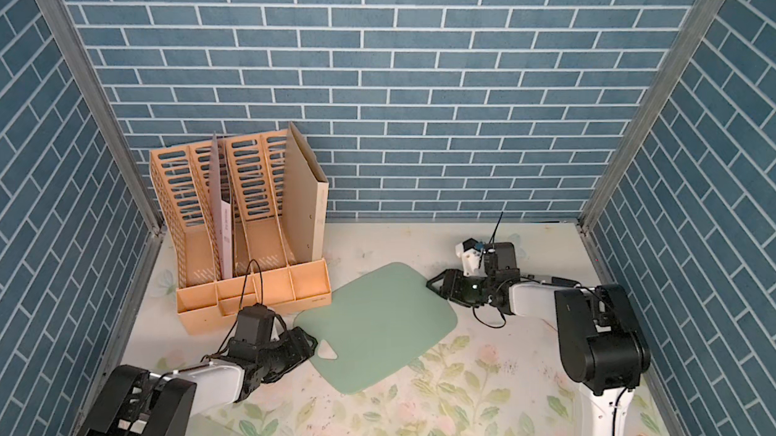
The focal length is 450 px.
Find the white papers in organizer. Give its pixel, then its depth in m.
(221, 217), 0.872 m
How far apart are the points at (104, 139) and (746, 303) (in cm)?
131.1
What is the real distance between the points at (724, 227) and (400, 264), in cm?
64.4
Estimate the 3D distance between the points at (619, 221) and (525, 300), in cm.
54.2
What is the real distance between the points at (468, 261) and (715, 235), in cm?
45.0
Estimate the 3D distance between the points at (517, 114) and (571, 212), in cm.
38.8
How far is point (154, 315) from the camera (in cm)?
105.5
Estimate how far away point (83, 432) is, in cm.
46.5
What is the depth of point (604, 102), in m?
1.01
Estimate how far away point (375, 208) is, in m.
1.25
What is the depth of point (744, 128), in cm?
77.4
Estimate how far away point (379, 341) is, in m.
1.00
